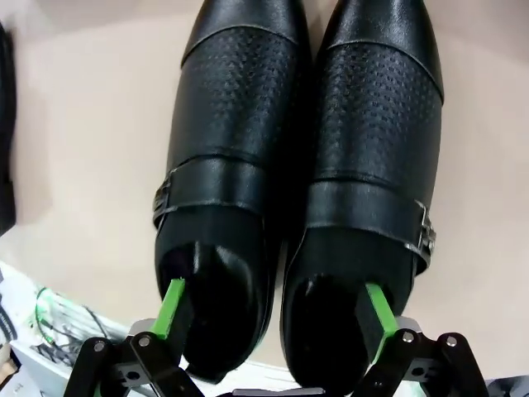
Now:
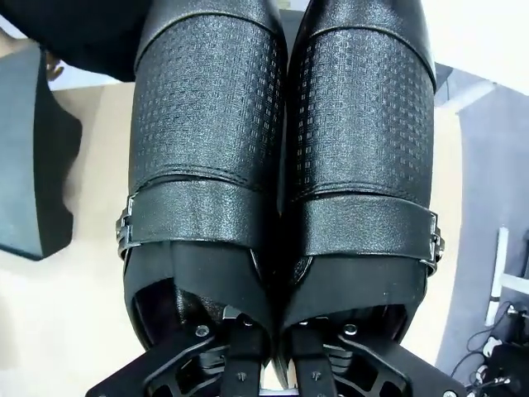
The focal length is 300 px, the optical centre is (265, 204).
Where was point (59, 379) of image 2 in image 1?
[124, 202]
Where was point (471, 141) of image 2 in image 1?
out of view
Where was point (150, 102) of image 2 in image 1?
moved
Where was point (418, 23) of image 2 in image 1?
moved
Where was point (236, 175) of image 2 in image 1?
moved
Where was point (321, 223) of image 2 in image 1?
moved
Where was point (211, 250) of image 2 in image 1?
moved
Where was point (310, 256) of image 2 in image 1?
moved
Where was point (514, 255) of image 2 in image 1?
out of view
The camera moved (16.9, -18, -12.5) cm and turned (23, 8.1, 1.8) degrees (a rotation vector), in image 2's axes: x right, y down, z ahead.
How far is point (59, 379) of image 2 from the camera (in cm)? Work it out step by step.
Same point in image 1: (124, 202)
Lens distortion: too large to triangulate
Estimated depth ~ 33.2 cm
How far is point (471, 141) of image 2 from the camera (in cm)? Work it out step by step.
Same point in image 1: out of view, so can't triangulate
Estimated depth ~ 116.3 cm
